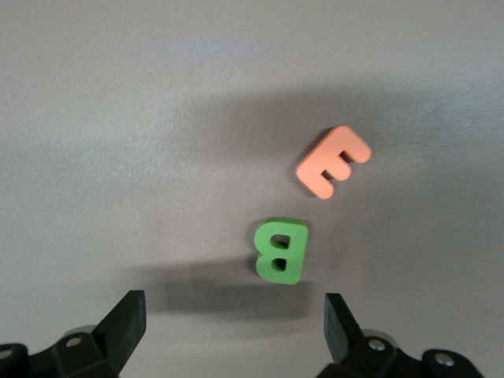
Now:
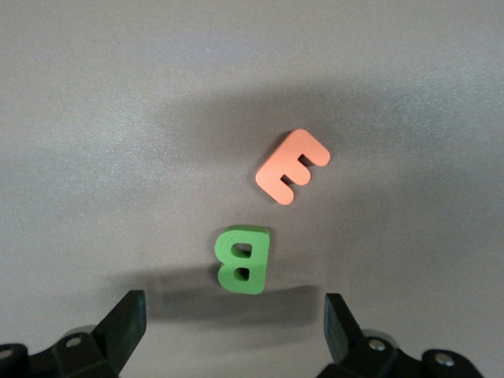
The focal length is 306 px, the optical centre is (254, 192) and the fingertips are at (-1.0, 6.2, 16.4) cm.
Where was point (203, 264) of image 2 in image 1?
[241, 253]
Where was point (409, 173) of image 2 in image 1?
[447, 172]
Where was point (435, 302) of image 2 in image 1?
[465, 300]
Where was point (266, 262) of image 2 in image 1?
[303, 254]
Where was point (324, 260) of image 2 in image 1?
[359, 254]
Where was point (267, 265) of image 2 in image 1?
[304, 257]
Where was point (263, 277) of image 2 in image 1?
[299, 268]
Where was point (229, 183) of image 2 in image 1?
[270, 176]
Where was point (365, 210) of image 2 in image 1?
[401, 207]
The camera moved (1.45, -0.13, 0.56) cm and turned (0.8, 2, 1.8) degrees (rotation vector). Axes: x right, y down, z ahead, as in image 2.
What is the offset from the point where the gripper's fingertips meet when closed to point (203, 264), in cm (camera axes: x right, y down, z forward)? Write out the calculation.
Match in image 1: (241, 253)
Lens distortion: small
With the camera's turn undone = (241, 253) rotated by (-0.8, -2, -1.8) degrees = (232, 258)
Parallax in x = 232 − 203 = 29 px
Pixels from centre = 232 − 254 = -22 px
Depth = (focal length × move right − pixels from centre × move ahead) ÷ parallax = (306 × 1.45 − (-22) × 0.56) ÷ 29 = (443.7 − (-12.32)) ÷ 29 = 456.02 ÷ 29 = 15.7 cm
Right of the camera = (x − centre x) × depth ÷ focal length = (203 − 254) × 15.7 ÷ 306 = -2.6 cm
Down from the camera = (y − centre y) × depth ÷ focal length = (264 − 192) × 15.7 ÷ 306 = 3.7 cm
From the fingertips = (right, down, depth) − fingertips = (-2.6, 3.7, 15.7) − (-1.0, 6.2, 16.4) = (-1.6, -2.5, -0.7) cm
Would closing now pinch that exact spot? no
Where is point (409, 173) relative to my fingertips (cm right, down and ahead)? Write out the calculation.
Match in image 1: (447, 172)
Lens distortion: small
With the camera's turn undone = (447, 172) rotated by (-0.8, -2, -1.8) degrees = (432, 171)
Parallax in x = 432 − 409 = 23 px
Pixels from centre = 432 − 254 = 178 px
Depth = (focal length × move right − pixels from centre × move ahead) ÷ parallax = (306 × 1.45 − 178 × 0.56) ÷ 23 = (443.7 − 99.68) ÷ 23 = 344.02 ÷ 23 = 15.0 cm
Right of the camera = (x − centre x) × depth ÷ focal length = (409 − 254) × 15.0 ÷ 306 = 7.6 cm
Down from the camera = (y − centre y) × depth ÷ focal length = (173 − 192) × 15.0 ÷ 306 = -0.9 cm
From the fingertips = (right, down, depth) − fingertips = (7.6, -0.9, 15.0) − (-1.0, 6.2, 16.4) = (8.6, -7.1, -1.4) cm
Would closing now pinch that exact spot? no
